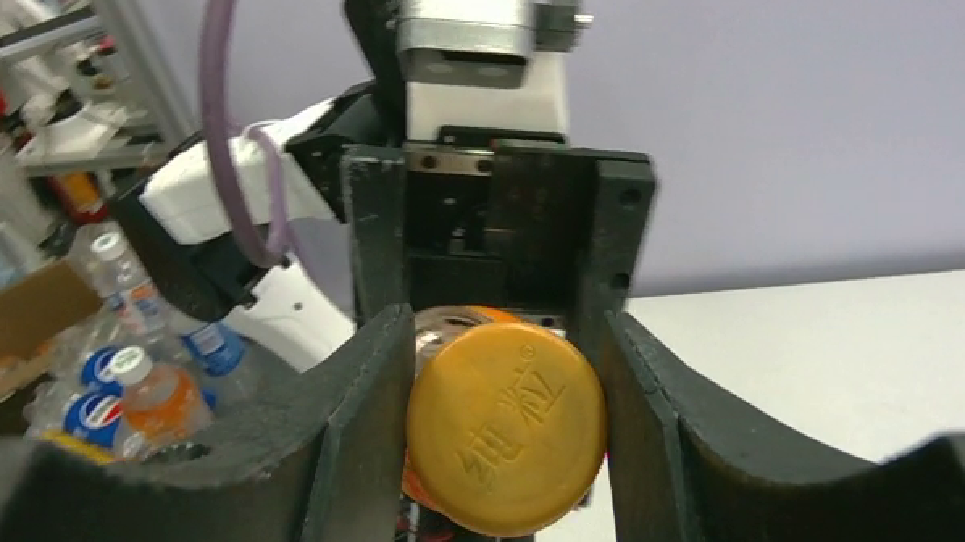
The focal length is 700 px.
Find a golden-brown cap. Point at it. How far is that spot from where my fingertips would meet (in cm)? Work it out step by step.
Where the fingertips would meet: at (506, 324), depth: about 14.9 cm
Golden-brown cap: at (505, 428), depth: about 12.9 cm
Ahead = object depth - fingertip depth = 12.9 - 14.9 = -2.0 cm
Right of the fingertips: about 0.0 cm
Down from the fingertips: about 1.7 cm
Total distance = sqrt(ahead^2 + right^2 + down^2) = sqrt((-2.0)^2 + 0.0^2 + 1.7^2) = 2.6 cm
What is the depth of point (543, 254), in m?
0.282
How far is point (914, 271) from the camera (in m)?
0.878
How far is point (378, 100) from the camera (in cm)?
36.9
